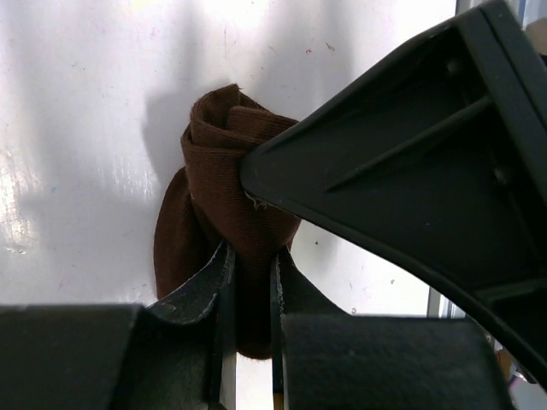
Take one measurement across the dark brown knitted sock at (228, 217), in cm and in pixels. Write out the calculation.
True size: about 5.9 cm
Edge pixels: (162, 203), (295, 232)
Size in the image = sqrt((295 - 162)^2 + (232 - 203)^2) = 136 px
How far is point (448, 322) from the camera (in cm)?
3.3
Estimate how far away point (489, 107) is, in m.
0.072
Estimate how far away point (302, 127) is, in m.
0.106
